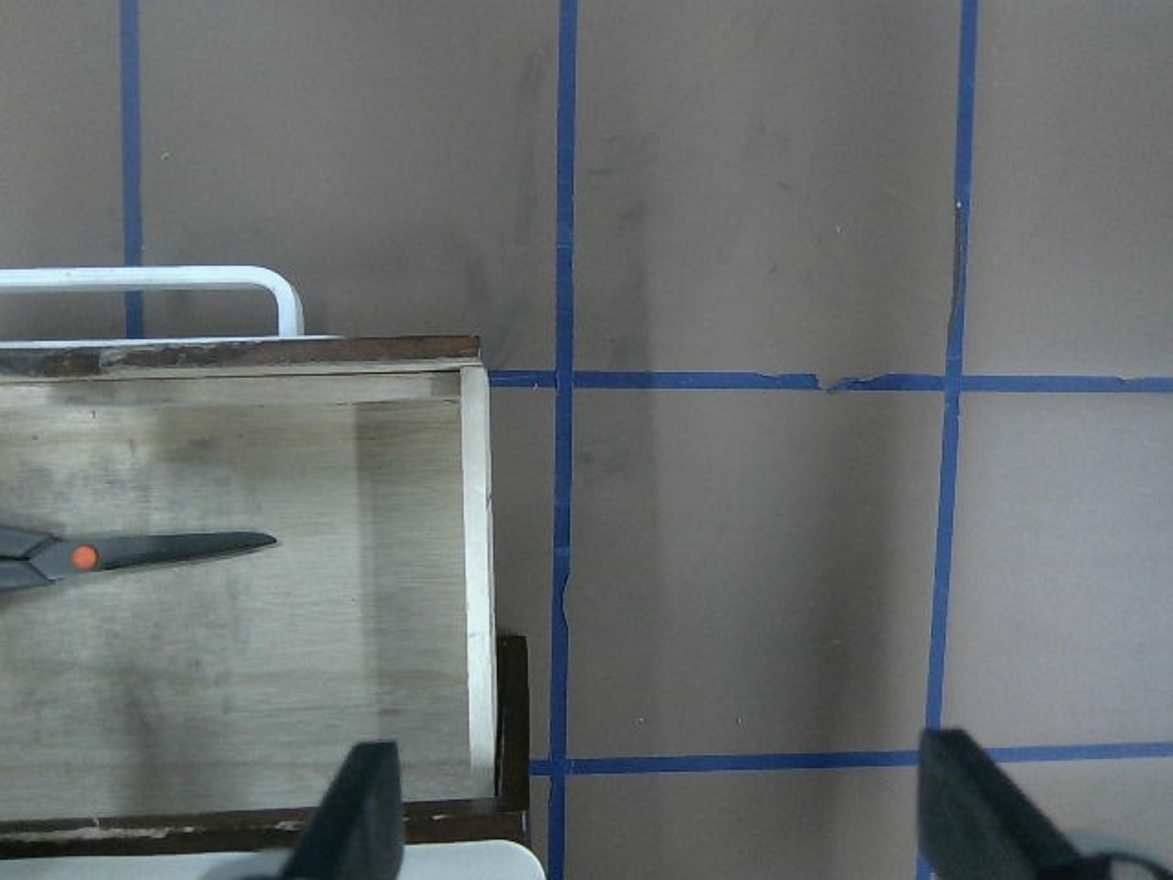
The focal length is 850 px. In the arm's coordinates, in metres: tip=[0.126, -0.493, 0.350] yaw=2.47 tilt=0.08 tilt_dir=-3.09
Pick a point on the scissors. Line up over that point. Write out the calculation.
Scissors: at (33, 558)
Where the gripper would land: (577, 514)
Gap right in the image: about -0.245 m
Gap up in the image: about 0.003 m
Image right, in the arm's axes = (cos(yaw), sin(yaw)) = (cos(2.47), sin(2.47)) = (-0.783, 0.622)
Image up, in the arm's axes = (-sin(yaw), cos(yaw)) = (-0.622, -0.783)
Move = gap right * image right + gap up * image up = -0.245 * (-0.783, 0.622) + 0.003 * (-0.622, -0.783) = (0.190, -0.155) m
Goal = tip + move = (0.126, -0.493) + (0.190, -0.155) = (0.316, -0.648) m
Distance to move = sqrt(0.190^2 + (-0.155)^2) = 0.245 m
Lined up to begin with (within 0.02 m)? 0.245 >= 0.02, so no
